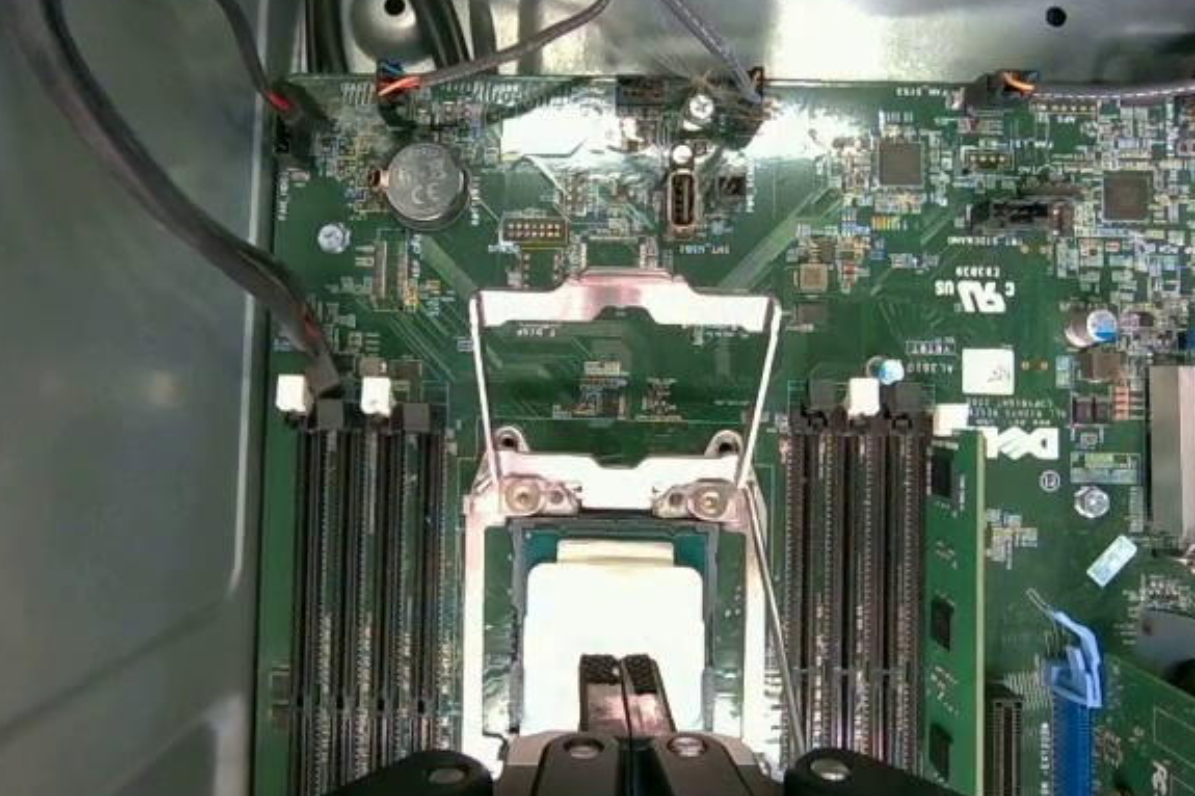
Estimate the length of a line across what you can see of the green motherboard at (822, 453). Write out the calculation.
True size ≈ 22.5 cm
Opposite edges: (266, 447), (1149, 457)
Size in the image = √((1149 - 266)² + (457 - 447)²) = 883 px
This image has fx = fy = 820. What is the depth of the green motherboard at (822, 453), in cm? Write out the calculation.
Distance from the camera = focal length × true size / size in the image = 820 × 22.5 / 883 = 20.9 cm
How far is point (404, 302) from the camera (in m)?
0.21
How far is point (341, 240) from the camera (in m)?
0.21
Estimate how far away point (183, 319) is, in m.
0.17
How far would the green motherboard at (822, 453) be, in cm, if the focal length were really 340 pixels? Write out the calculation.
Distance from the camera = focal length × true size / size in the image = 340 × 22.5 / 883 = 8.7 cm
